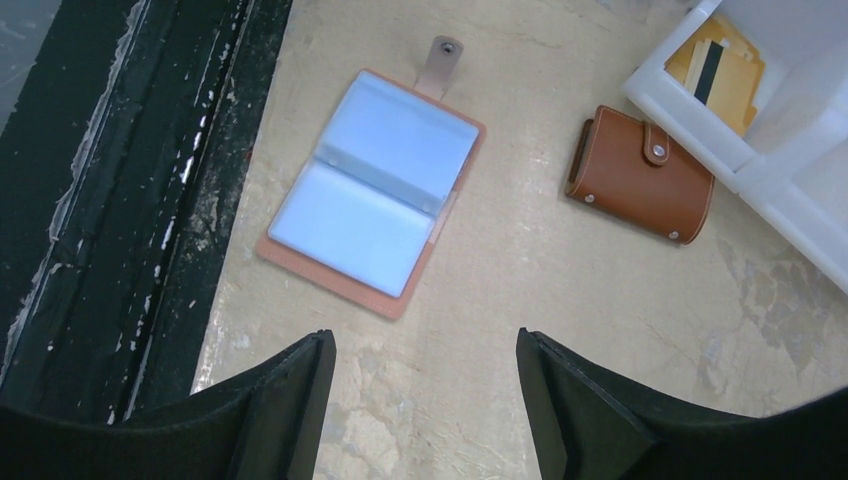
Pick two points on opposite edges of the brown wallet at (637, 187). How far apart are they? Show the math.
Actual size ≈ 7.6 cm
Opposite edges: (624, 219), (662, 130)
Size in the image = √((662 - 624)² + (219 - 130)²) = 97 px
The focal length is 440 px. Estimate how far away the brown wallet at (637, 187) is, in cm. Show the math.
Depth = focal length × actual size / size in the image = 440 × 7.6 / 97 = 34.5 cm
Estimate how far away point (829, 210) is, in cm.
36.7
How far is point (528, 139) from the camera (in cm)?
33.8
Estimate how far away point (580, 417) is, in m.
0.088
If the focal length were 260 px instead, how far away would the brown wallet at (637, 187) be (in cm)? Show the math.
Depth = focal length × actual size / size in the image = 260 × 7.6 / 97 = 20.4 cm
